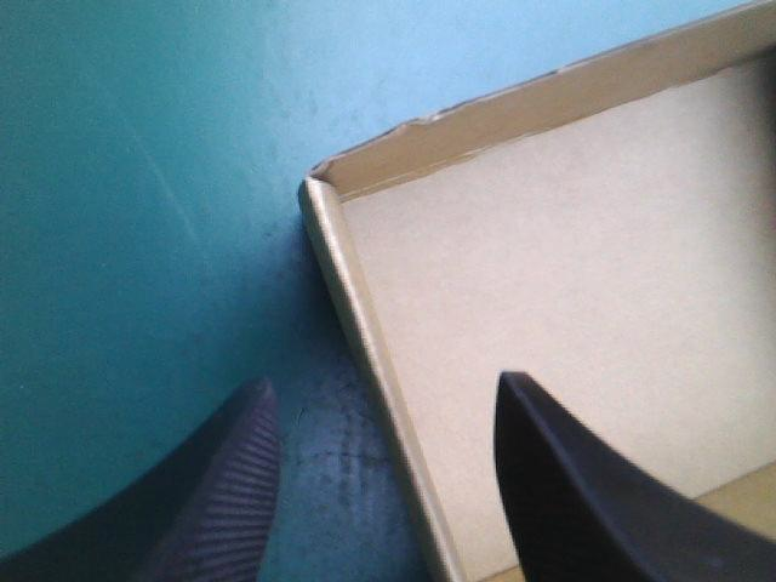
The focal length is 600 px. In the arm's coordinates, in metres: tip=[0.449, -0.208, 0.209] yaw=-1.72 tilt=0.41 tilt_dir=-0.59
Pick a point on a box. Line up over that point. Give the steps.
Box: pixel (570, 227)
Going straight down, the gripper lands at: (330, 339)
Error right in the image ≈ 0.102 m
Error up in the image ≈ 0.044 m
Image right, in the arm's axes = (cos(yaw), sin(yaw)) = (cos(-1.72), sin(-1.72)) = (-0.149, -0.989)
Image up, in the arm's axes = (-sin(yaw), cos(yaw)) = (0.989, -0.149)
Move = error right * image right + error up * image up = 0.102 * (-0.149, -0.989) + 0.044 * (0.989, -0.149) = (0.028, -0.107) m
Target = tip + move = (0.449, -0.208) + (0.028, -0.107) = (0.477, -0.315) m
Distance to move = sqrt(0.028^2 + (-0.107)^2) = 0.111 m
Lined up already (within 0.02 m)? 0.111 >= 0.02, so no
